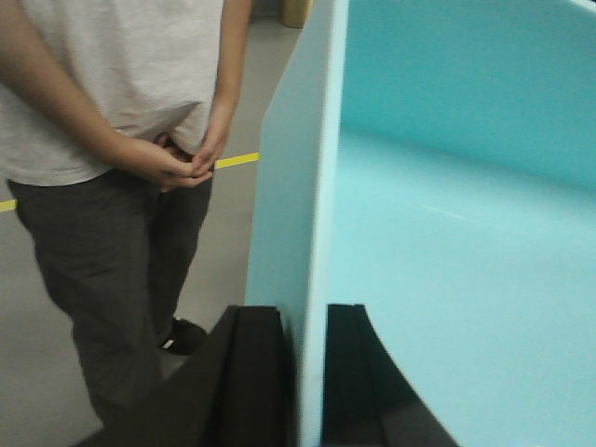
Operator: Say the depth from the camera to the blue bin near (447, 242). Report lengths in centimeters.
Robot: By my estimate, the blue bin near (447, 242) is 24.3 centimeters from the camera.
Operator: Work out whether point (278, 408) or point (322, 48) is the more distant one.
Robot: Of point (278, 408) and point (322, 48), the more distant from the viewpoint is point (322, 48).
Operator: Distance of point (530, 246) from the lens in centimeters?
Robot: The image puts point (530, 246) at a depth of 25.3 centimeters.
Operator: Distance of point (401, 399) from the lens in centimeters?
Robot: The scene depth at point (401, 399) is 8.0 centimeters.
